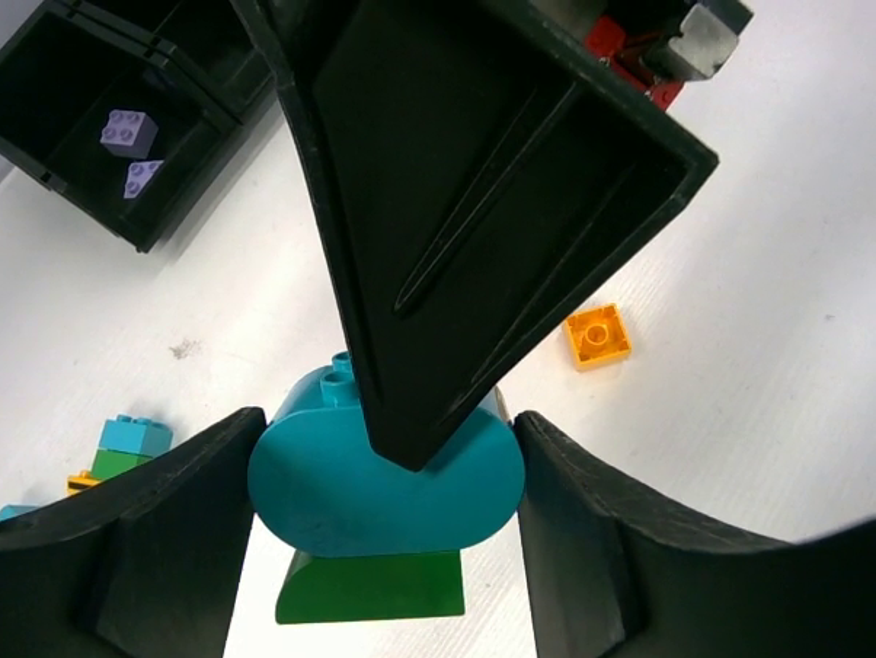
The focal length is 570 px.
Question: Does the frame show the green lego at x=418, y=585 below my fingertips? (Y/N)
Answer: Y.

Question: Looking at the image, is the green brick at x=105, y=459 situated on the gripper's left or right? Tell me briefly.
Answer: That's left.

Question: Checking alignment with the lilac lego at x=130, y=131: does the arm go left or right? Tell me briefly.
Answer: Easy: left.

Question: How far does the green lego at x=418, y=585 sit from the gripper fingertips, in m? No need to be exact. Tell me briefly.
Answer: approx 0.04 metres

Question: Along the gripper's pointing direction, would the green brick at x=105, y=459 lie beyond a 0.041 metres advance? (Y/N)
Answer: Y

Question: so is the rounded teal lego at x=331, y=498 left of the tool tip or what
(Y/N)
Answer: Y

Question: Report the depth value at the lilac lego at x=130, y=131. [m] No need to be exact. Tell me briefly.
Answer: Depth: 0.45 metres.

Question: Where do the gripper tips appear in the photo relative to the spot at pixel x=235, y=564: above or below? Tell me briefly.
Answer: The gripper tips appear above the spot at pixel x=235, y=564 in the photo.

